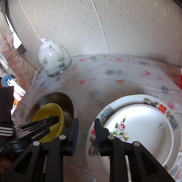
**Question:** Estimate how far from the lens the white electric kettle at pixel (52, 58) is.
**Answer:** 344 millimetres from the camera.

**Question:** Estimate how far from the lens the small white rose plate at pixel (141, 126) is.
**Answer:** 149 millimetres from the camera.

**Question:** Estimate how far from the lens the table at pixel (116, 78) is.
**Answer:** 274 millimetres from the camera.

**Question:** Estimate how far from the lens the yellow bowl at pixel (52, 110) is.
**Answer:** 219 millimetres from the camera.

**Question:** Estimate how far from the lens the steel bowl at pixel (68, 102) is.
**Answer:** 208 millimetres from the camera.

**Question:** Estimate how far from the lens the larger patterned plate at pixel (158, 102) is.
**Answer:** 145 millimetres from the camera.

